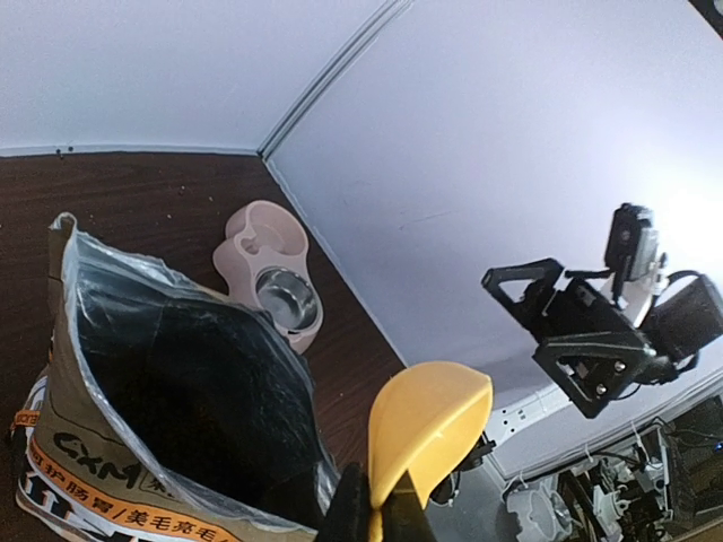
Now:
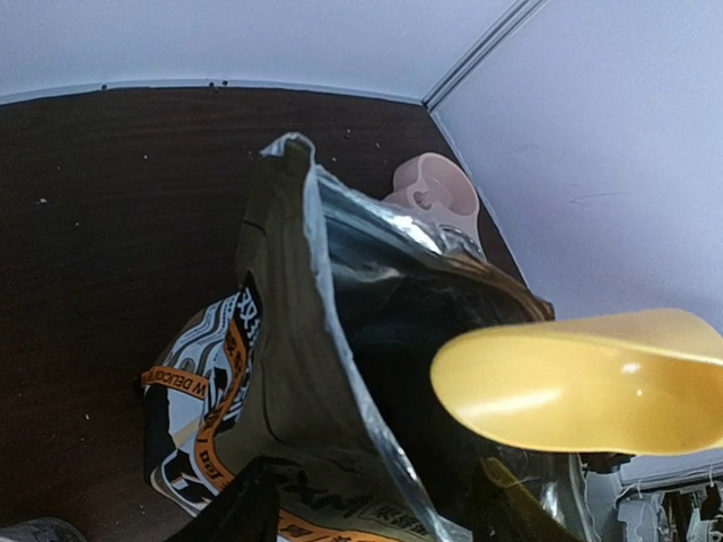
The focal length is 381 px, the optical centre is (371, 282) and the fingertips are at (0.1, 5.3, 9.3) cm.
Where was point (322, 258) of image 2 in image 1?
[71, 292]
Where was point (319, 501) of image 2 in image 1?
[101, 471]
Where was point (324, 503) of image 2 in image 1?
[105, 472]
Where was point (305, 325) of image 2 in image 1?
[63, 338]
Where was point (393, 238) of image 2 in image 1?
[140, 278]
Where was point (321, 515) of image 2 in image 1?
[109, 485]
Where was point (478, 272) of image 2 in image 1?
[208, 297]
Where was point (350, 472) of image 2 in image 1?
[110, 441]
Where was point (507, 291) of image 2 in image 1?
[242, 310]
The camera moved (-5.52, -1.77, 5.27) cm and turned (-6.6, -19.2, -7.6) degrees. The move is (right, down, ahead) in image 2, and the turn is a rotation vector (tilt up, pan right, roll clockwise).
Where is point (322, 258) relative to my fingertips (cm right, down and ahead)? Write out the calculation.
Match in image 1: (71, 292)
Lens distortion: too large to triangulate
Depth: about 8.3 cm
Right of the camera = (x - centre x) * depth / focal length = (322 - 371) * 8.3 / 381 = -1.1 cm
Down from the camera = (y - centre y) * depth / focal length = (258 - 282) * 8.3 / 381 = -0.5 cm
Offset = (right, down, depth) - fingertips = (-1.1, -0.5, 8.3) - (0.1, 5.3, 9.3) = (-1.2, -5.8, -1.0) cm
Between the fingers? no
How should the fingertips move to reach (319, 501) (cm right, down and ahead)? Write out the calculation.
Match in image 1: (101, 471)
Lens distortion: too large to triangulate
Depth: about 9.7 cm
Right of the camera: about -1.5 cm
Down from the camera: about 6.3 cm
Offset = (right, down, depth) - fingertips = (-1.5, 6.3, 9.7) - (0.1, 5.3, 9.3) = (-1.6, 1.0, 0.4) cm
Between the fingers? maybe
